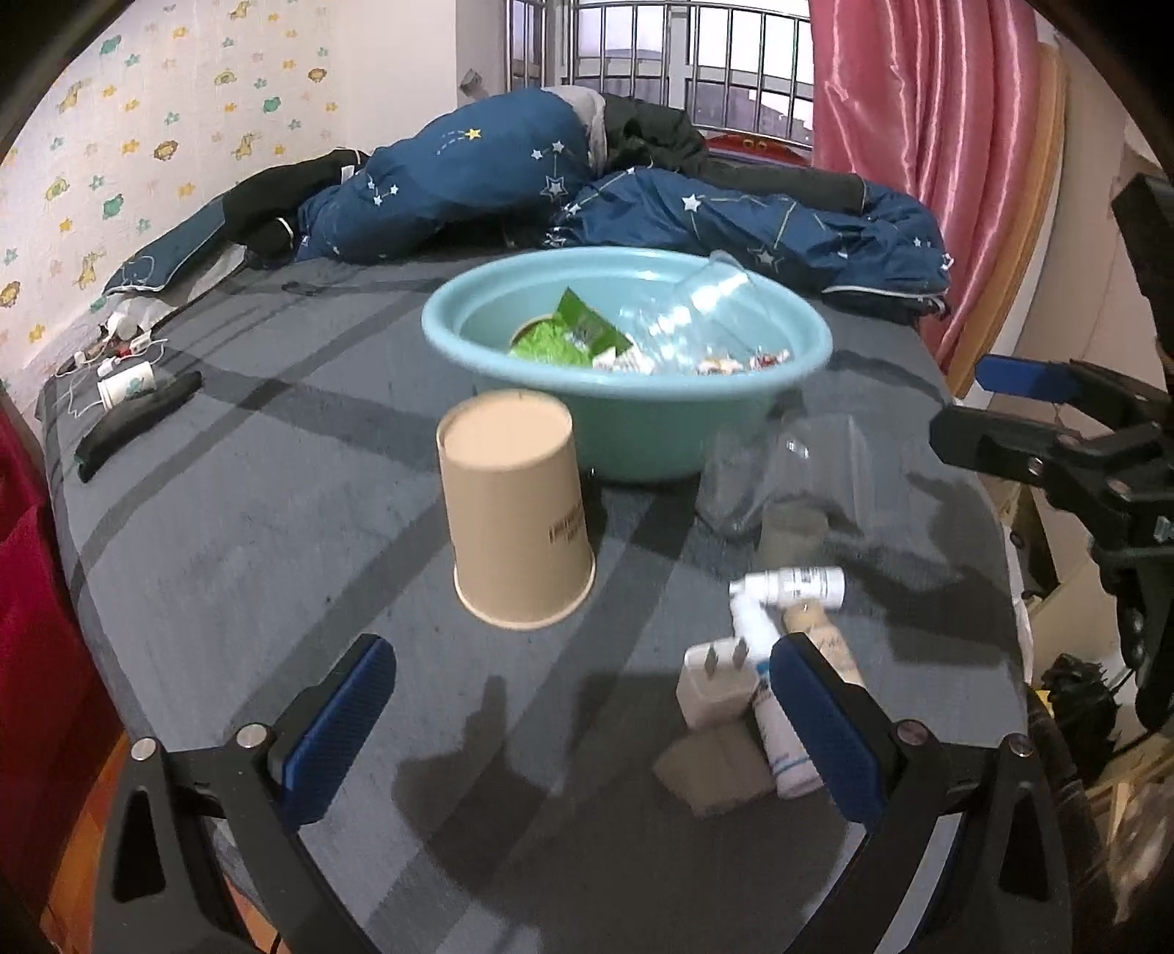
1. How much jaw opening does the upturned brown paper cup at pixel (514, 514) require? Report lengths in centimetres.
5.6 centimetres.
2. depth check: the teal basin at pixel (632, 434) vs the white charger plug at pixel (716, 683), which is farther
The teal basin.
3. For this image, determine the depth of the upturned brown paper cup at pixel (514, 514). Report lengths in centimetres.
16.5 centimetres.
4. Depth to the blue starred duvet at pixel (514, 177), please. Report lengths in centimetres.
54.9 centimetres.
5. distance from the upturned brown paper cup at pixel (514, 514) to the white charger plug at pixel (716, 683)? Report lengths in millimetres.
102 millimetres.
